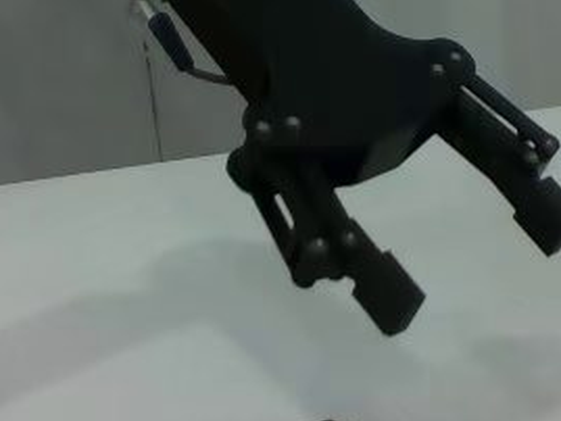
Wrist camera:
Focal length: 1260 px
depth at the surface at (x=220, y=176): 0.76 m
depth to the surface at (x=211, y=230): 0.69 m
lens-to-surface at (x=393, y=417) distance: 0.53 m
further back: the surface at (x=261, y=155) or the surface at (x=161, y=101): the surface at (x=161, y=101)
the surface at (x=343, y=390) depth value: 0.55 m
